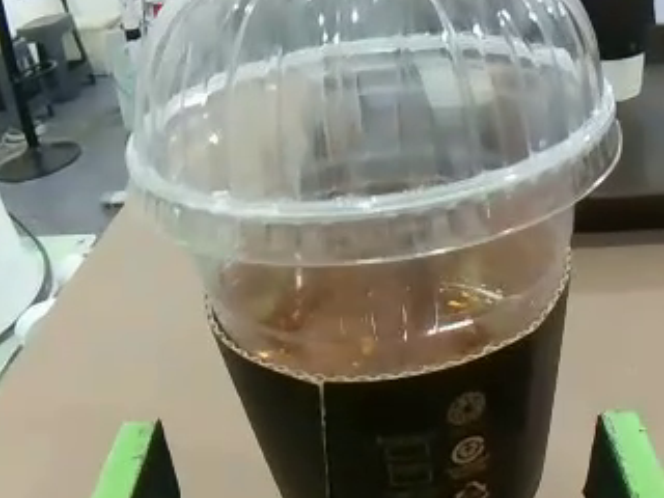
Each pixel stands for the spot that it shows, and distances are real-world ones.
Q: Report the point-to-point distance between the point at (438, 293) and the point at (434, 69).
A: About 0.033 m
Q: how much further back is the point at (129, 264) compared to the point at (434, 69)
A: About 0.296 m
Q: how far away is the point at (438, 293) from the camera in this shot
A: About 0.113 m
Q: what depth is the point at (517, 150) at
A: About 0.105 m
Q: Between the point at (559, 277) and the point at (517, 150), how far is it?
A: About 0.033 m
